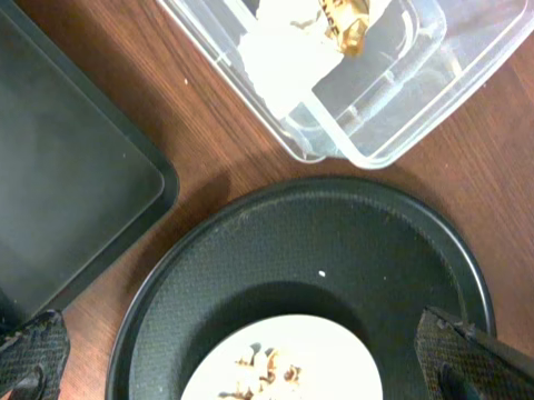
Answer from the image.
Operator: If the gripper needs to reach the gold-brown wrapper, does it go right or left from the camera's viewpoint?
Robot: right
Operator: In the camera image, which side of the gold-brown wrapper, right or left, is the one nearer the gripper?
Robot: left
